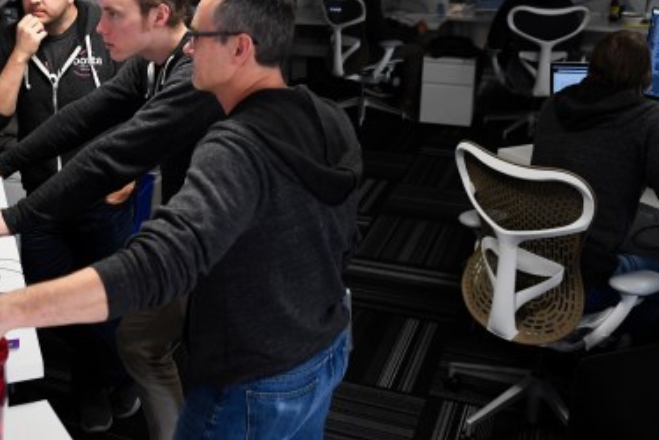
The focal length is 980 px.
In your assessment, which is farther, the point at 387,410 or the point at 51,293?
the point at 387,410

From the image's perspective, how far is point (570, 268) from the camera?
114 inches

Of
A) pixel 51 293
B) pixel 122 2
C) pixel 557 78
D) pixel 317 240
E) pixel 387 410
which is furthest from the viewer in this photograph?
pixel 557 78

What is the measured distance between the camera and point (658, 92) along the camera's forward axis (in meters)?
3.86

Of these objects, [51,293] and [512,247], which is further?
[512,247]

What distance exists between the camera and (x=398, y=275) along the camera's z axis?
4.42m

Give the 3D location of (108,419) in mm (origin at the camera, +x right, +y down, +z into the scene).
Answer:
(-698, 628, 3104)

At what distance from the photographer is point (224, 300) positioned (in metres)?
1.68

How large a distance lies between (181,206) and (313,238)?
0.29 meters

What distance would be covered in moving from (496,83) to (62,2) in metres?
5.01

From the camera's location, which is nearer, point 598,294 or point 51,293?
point 51,293

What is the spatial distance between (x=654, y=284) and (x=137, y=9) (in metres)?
1.69

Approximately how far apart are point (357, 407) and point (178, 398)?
0.91m

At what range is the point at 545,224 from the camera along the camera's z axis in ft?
9.20

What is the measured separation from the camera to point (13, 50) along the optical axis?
2.91 metres

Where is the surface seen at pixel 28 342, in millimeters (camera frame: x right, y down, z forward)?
(-562, 228, 1829)

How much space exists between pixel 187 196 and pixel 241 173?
10 centimetres

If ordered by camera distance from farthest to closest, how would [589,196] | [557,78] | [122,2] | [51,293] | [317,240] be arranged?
1. [557,78]
2. [589,196]
3. [122,2]
4. [317,240]
5. [51,293]

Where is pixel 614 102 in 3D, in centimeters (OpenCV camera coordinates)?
(87, -36, 303)

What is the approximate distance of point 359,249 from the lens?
185 inches

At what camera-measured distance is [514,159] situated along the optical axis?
3720 millimetres

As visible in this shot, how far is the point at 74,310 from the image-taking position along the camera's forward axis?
141 cm

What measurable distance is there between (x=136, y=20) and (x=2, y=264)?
0.63 meters
